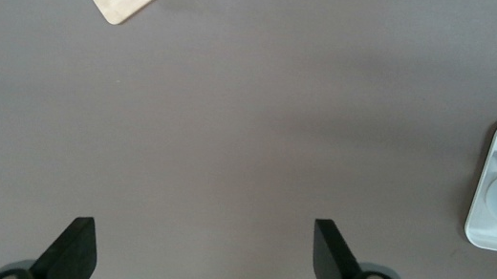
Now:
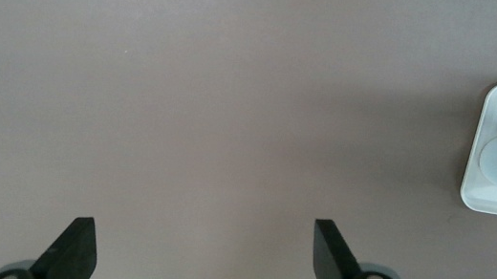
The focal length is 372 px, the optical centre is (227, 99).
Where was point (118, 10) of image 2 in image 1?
[110, 38]
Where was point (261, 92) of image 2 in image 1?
[259, 124]
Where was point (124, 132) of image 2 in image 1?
[118, 162]
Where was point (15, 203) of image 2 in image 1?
[10, 231]
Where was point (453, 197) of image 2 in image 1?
[457, 232]
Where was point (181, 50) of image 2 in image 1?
[175, 80]
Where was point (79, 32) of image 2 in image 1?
[69, 60]
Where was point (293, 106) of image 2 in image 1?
[293, 139]
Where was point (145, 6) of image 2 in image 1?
[137, 34]
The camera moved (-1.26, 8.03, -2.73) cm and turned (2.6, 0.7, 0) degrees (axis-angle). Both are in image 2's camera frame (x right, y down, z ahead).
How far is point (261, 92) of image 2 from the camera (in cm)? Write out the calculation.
Same point in image 1: (259, 124)
Lens distortion: small
With the camera's turn undone = (259, 124) rotated by (-2.6, -0.7, 0) degrees = (255, 141)
Disparity in y = 141 - 92 = 49 px
Pixels from centre = 141 - 99 = 42 px
Depth = (focal length * move down - pixels from centre * move ahead) / disparity = (372 * 8.03 - 42 * (-2.73)) / 49 = (2987.16 - (-114.66)) / 49 = 3101.82 / 49 = 63.3 cm
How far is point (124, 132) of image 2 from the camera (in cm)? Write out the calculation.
Same point in image 1: (118, 162)
Lens distortion: small
With the camera's turn undone = (118, 162) rotated by (-2.6, -0.7, 0) degrees = (112, 180)
Disparity in y = 180 - 132 = 48 px
Pixels from centre = 180 - 99 = 81 px
Depth = (focal length * move down - pixels from centre * move ahead) / disparity = (372 * 8.03 - 81 * (-2.73)) / 48 = (2987.16 - (-221.13)) / 48 = 3208.29 / 48 = 66.8 cm
